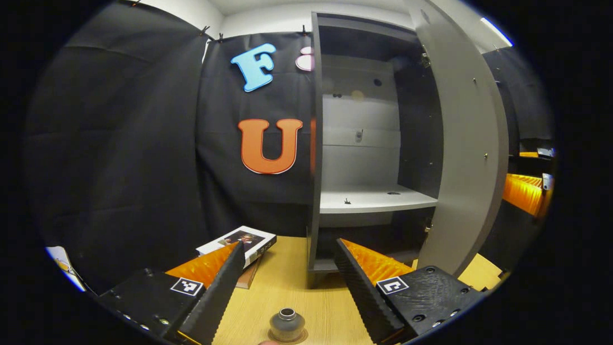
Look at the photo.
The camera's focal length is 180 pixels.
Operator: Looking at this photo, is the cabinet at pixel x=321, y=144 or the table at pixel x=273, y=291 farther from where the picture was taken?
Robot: The table
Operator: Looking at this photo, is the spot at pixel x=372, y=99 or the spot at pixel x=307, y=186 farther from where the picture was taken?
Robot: The spot at pixel x=307, y=186
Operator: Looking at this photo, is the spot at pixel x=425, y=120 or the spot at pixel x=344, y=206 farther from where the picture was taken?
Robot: The spot at pixel x=425, y=120
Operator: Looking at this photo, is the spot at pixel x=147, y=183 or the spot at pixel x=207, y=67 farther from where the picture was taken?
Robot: The spot at pixel x=207, y=67
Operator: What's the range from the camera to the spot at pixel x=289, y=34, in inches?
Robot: 30.8 inches
